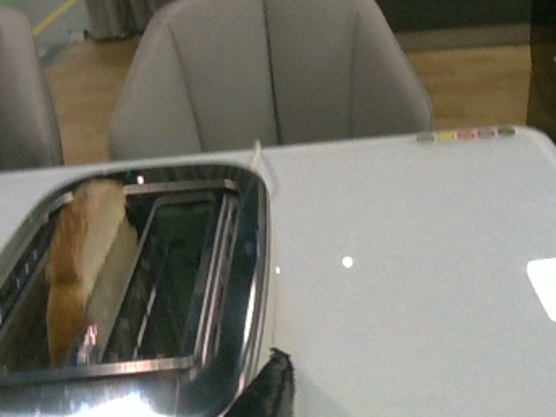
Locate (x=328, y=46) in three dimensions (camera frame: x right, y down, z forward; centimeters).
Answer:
(8.2, -25.7, 101.9)

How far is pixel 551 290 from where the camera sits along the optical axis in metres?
0.57

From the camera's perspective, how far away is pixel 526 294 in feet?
1.87

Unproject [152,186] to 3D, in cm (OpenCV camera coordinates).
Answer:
(-7.9, -1.4, 42.7)

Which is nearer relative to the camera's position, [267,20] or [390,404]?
[390,404]

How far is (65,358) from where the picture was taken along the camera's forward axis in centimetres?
31.1

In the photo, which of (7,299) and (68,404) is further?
(7,299)

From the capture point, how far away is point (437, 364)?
518 millimetres

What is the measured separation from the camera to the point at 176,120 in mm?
1024

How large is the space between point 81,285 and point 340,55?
77.4 cm

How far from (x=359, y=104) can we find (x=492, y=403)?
629 millimetres

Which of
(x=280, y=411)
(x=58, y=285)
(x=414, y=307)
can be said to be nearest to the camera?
(x=280, y=411)

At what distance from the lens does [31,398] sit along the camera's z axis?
0.923 ft

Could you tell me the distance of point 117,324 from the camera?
325 millimetres

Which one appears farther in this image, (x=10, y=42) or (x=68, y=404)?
(x=10, y=42)

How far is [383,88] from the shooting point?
979 millimetres

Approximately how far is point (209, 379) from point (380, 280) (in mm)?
361

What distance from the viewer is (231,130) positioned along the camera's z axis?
106.4 centimetres

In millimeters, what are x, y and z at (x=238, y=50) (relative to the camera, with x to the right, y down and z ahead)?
(-60, -249, 1039)

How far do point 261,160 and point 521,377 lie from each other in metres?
0.45

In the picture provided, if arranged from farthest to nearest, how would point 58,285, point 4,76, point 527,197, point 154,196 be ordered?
point 4,76 > point 527,197 > point 154,196 > point 58,285

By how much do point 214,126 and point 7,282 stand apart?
724 mm

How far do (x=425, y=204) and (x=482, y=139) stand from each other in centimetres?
17.5
